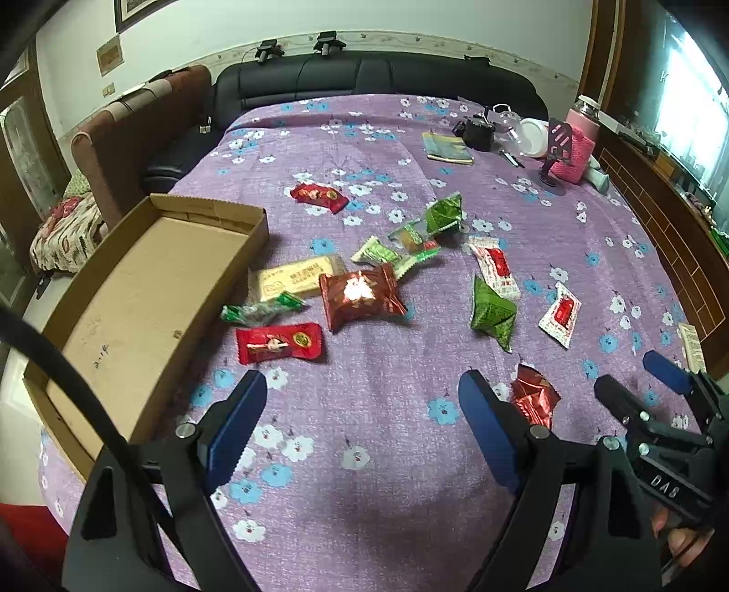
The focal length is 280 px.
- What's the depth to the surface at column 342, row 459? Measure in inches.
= 6.5
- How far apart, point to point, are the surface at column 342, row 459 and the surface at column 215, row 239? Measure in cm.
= 26.0
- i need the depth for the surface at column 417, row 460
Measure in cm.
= 16.6
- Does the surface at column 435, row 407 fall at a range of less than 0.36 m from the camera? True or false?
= true
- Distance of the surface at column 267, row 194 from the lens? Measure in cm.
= 33.3
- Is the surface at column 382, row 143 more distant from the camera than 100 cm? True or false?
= false
